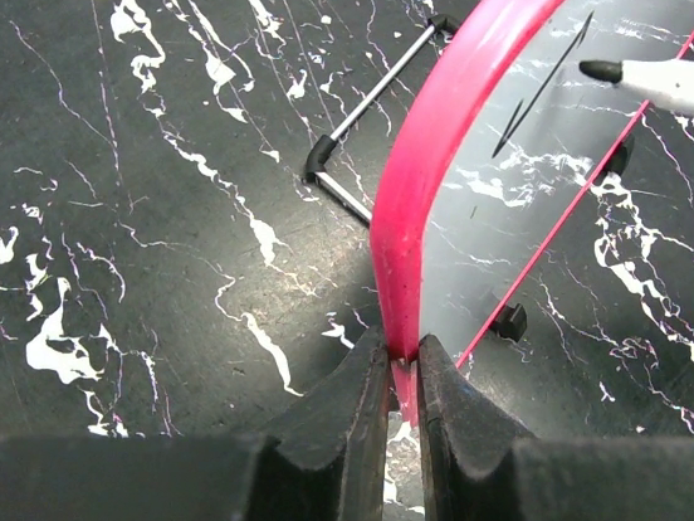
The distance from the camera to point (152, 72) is 13 inches.
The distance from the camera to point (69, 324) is 12 inches.
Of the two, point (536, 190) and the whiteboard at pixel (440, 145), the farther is point (536, 190).
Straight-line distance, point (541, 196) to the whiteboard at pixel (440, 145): 13 inches.
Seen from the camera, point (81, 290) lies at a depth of 12 inches.
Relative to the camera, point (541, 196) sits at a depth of 14 inches.
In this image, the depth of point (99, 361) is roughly 12 inches.
